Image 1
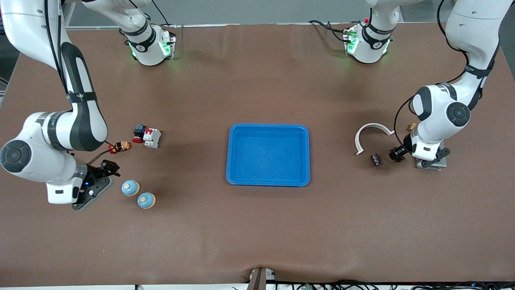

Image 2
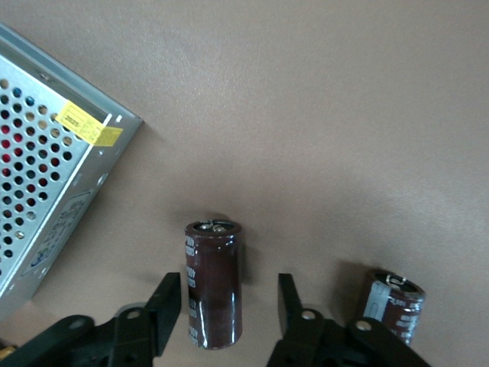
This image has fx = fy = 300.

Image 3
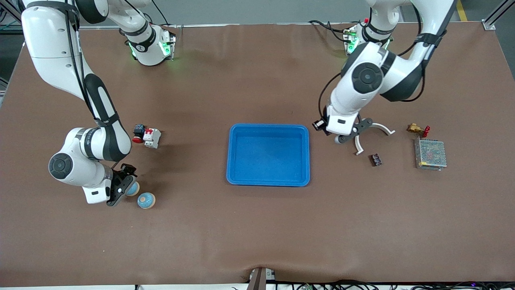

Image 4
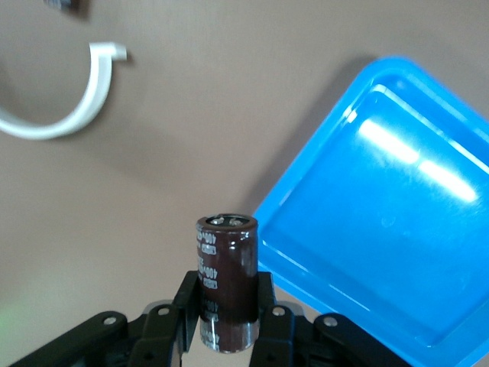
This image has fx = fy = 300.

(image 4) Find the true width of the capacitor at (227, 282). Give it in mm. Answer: 28
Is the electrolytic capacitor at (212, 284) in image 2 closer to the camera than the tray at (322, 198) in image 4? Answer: yes
